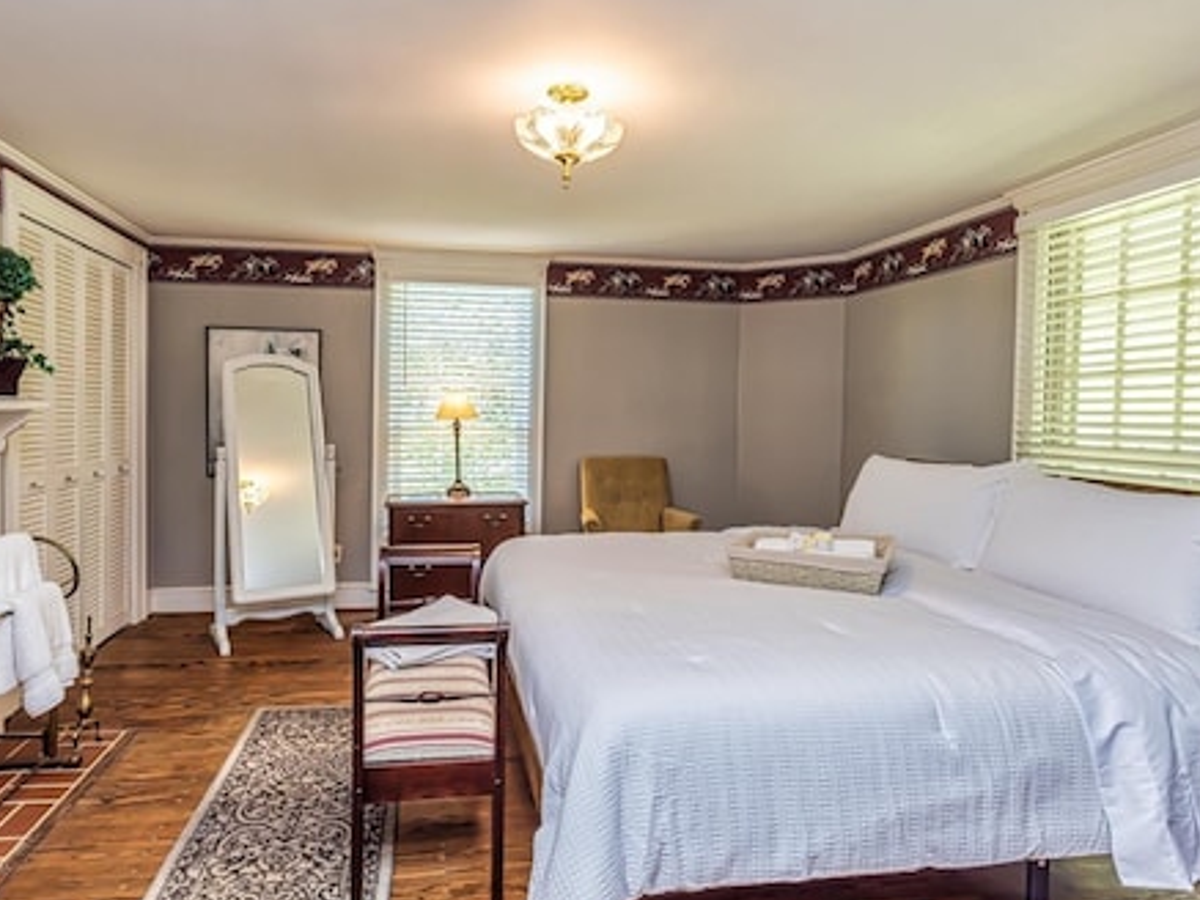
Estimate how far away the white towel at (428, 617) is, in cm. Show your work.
Edges: (374, 625), (495, 611)
Real size ≈ 34.1 cm
Apparent size = √((495 - 374)² + (625 - 611)²) = 122 px
Focal length ≈ 810 px
Depth = focal length × real size / apparent size = 810 × 34.1 / 122 = 226.4 cm
